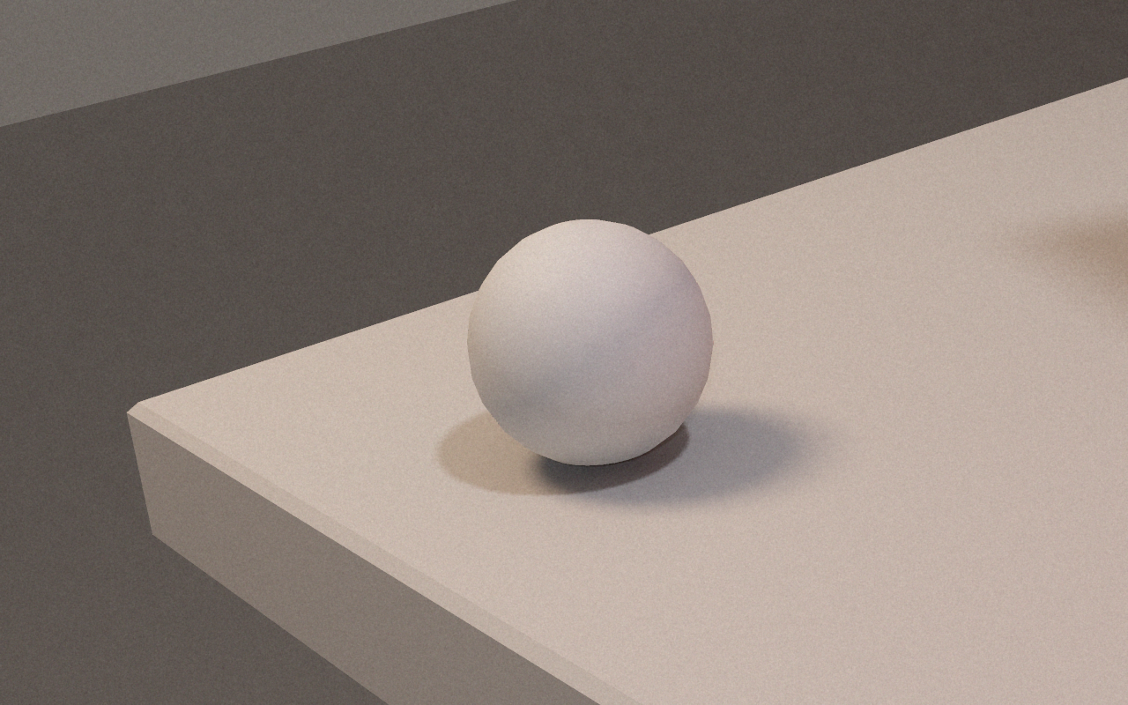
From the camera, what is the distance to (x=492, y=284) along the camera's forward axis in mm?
321

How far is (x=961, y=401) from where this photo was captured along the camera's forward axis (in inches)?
13.32

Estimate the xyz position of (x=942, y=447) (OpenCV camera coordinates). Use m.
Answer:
(0.060, 0.015, 0.322)

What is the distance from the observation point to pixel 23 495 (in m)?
2.486

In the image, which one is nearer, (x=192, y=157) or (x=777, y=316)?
(x=777, y=316)

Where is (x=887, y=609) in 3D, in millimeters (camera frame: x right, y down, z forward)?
(44, 35, 274)

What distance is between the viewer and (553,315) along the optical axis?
1.017 ft

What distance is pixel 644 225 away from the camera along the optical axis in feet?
10.619

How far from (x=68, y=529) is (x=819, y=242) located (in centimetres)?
205.7

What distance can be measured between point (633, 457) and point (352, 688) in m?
1.643

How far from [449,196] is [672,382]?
3245mm

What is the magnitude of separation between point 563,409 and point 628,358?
0.042ft

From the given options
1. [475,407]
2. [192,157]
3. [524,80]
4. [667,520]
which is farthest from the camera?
[524,80]

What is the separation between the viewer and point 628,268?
313 mm

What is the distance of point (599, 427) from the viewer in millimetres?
314

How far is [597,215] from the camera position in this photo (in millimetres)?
3321
